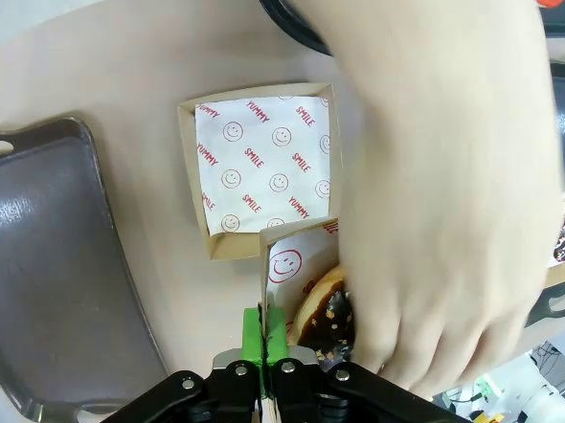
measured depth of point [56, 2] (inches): 9.5
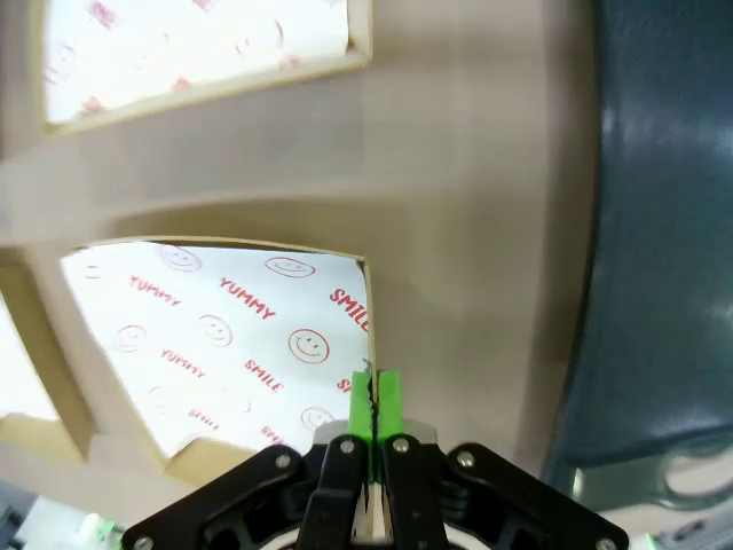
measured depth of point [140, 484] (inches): 10.1
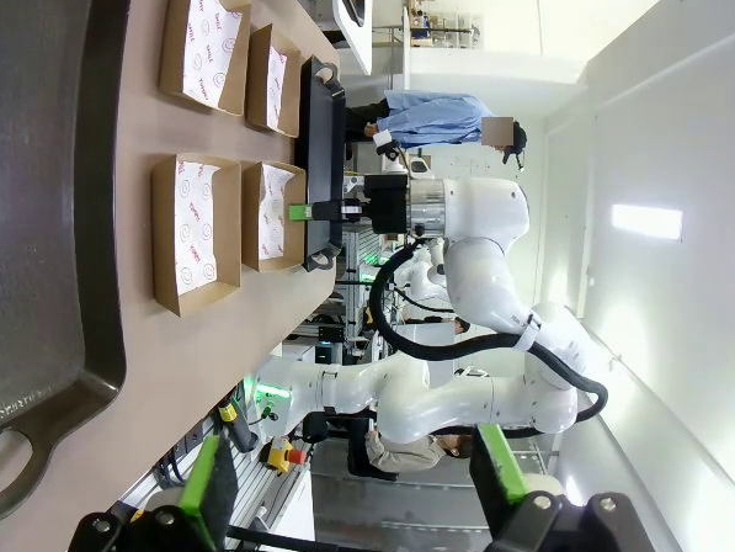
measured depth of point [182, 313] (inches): 15.7
